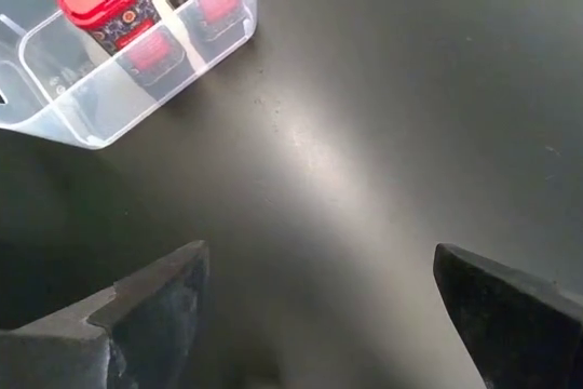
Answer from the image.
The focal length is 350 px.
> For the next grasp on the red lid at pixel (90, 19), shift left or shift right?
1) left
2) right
1
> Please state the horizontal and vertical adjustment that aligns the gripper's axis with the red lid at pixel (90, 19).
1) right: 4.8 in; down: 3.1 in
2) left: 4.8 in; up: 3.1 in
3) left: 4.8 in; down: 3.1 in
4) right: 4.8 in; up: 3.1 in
2
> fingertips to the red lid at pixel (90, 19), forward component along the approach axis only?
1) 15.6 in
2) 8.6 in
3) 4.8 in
3
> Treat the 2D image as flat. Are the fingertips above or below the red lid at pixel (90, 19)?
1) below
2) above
1
